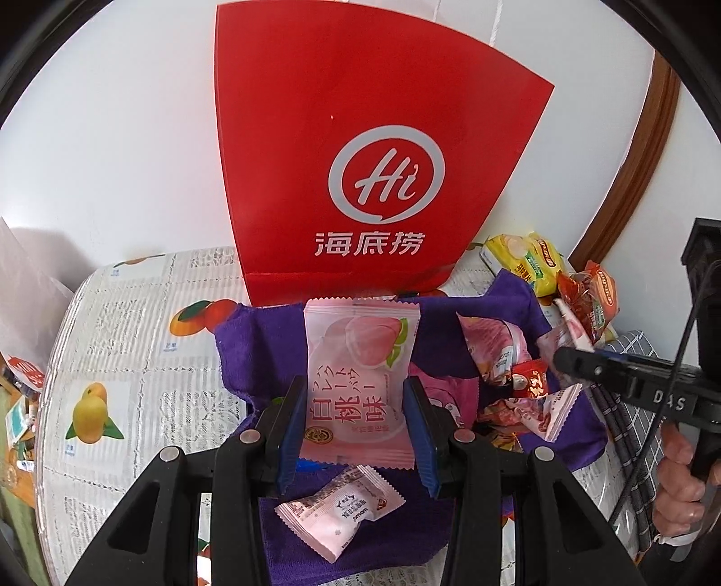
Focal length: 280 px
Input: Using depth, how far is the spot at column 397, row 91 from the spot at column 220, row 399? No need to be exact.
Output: about 26 centimetres
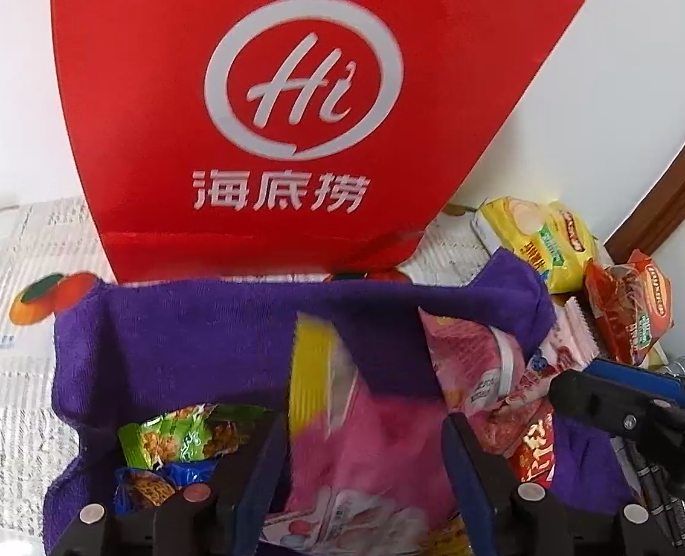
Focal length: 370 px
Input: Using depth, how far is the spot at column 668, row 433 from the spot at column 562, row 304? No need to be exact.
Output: about 31 centimetres
